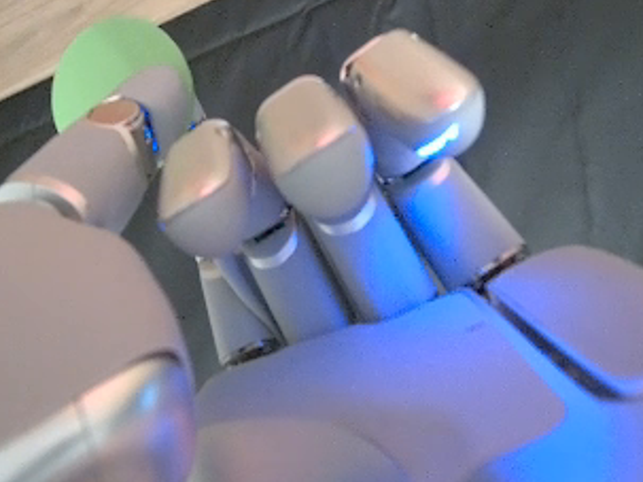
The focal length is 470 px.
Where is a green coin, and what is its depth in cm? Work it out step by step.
Position in the image: (122, 45)
Edges: (54, 82), (177, 49)
Size in the image = sqrt((177 - 54)^2 + (82 - 49)^2) = 127 px
True size: about 3.4 cm
Distance = focal length * true size / size in the image = 470 * 3.4 / 127 = 12.6 cm
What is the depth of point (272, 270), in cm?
9.9
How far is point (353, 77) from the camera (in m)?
0.090
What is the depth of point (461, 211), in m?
0.092
